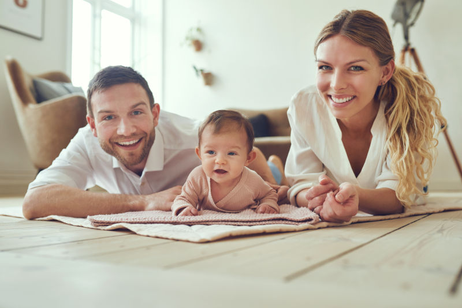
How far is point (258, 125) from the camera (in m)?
3.818
